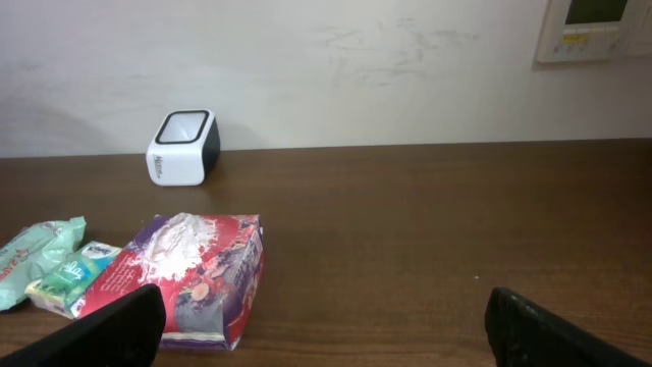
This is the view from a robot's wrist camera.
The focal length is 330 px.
Measure the sideways offset of the teal pack at pixel <55, 291> from the jaws.
[A] 10 in to the right
[B] 10 in to the left
Answer:
B
Forward distance along the approach axis, fingertips to the teal pack at pixel <55, 291>?
[A] 12 in
[B] 25 in
[C] 6 in
Answer:
C
